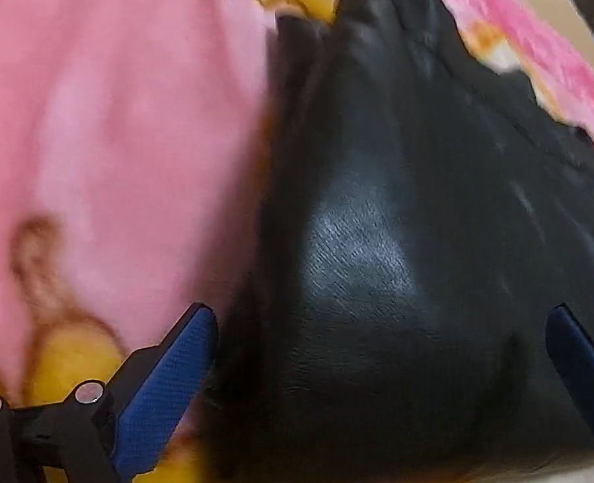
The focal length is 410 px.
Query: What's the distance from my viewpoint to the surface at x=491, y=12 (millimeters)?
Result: approx. 409 millimeters
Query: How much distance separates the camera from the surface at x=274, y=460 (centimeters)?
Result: approx. 9.8 centimeters
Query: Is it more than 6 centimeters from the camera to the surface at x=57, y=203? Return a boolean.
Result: true
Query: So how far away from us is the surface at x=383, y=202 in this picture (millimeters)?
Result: approx. 122 millimeters
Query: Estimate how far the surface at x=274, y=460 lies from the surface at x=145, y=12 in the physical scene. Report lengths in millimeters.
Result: approx. 193 millimeters
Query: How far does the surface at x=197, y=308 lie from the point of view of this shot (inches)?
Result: approx. 4.4 inches
